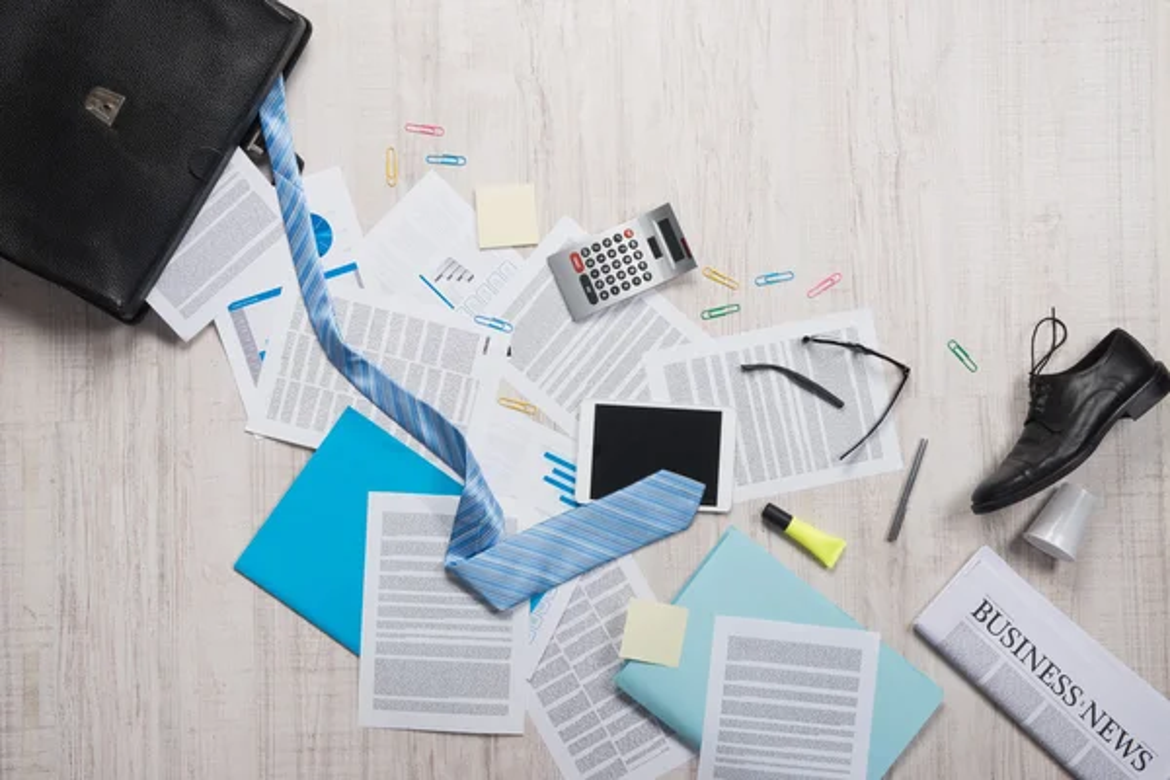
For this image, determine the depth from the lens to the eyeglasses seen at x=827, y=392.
Depth: 6.5 feet.
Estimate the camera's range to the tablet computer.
Looks like 6.5 feet.
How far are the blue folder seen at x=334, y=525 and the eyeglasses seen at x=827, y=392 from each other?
Just about 2.1 feet.
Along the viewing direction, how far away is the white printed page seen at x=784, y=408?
About 6.6 feet from the camera.
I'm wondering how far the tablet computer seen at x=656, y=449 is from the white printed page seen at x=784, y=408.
That's roughly 0.6 feet.
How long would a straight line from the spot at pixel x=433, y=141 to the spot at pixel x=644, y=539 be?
That's roughly 1.9 feet.
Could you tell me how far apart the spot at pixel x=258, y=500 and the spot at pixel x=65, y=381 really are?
Straight line: 1.0 feet.
